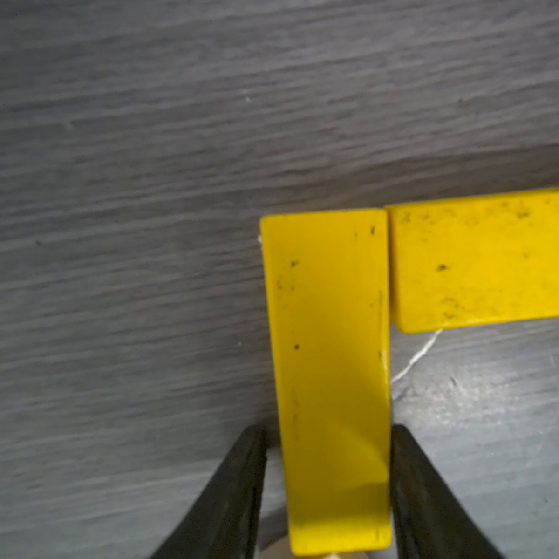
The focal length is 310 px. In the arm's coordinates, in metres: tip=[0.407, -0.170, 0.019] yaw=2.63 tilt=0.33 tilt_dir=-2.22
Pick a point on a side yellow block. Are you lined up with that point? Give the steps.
Side yellow block: at (329, 315)
Spot straight below the gripper: (319, 445)
Offset right in the image ≈ 0.001 m
Offset up in the image ≈ 0.044 m
Image right, in the arm's axes = (cos(yaw), sin(yaw)) = (cos(2.63), sin(2.63)) = (-0.872, 0.490)
Image up, in the arm's axes = (-sin(yaw), cos(yaw)) = (-0.490, -0.872)
Move = offset right · image right + offset up · image up = 0.001 · (-0.872, 0.490) + 0.044 · (-0.490, -0.872) = (-0.022, -0.038) m
New position = tip + move = (0.407, -0.170) + (-0.022, -0.038) = (0.385, -0.208) m
Length of the move = √((-0.022)² + (-0.038)²) = 0.044 m
Lined up (within 0.02 m)? 0.044 ≥ 0.02, so no
